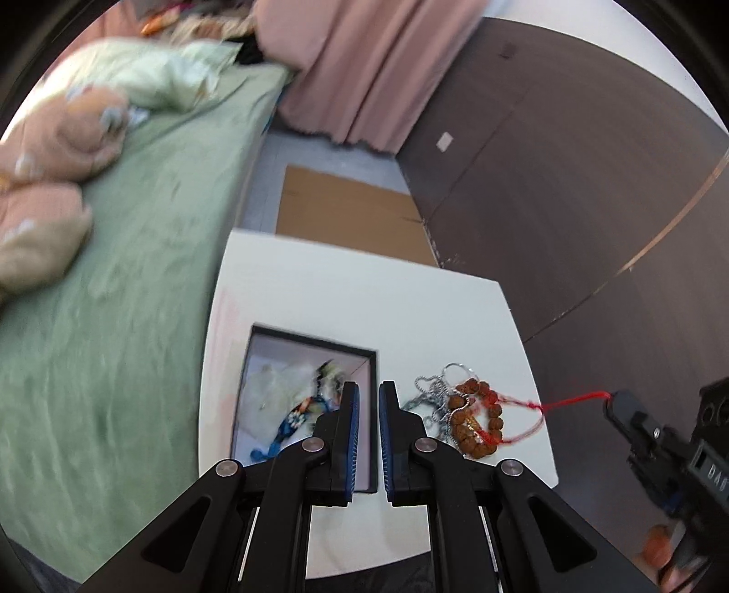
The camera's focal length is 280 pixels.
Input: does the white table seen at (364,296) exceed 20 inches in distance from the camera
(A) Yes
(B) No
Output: (B)
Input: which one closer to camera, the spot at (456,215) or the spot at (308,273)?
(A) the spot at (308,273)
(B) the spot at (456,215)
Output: (A)
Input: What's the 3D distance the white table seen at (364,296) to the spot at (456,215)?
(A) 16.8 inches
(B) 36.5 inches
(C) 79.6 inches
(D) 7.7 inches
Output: (B)
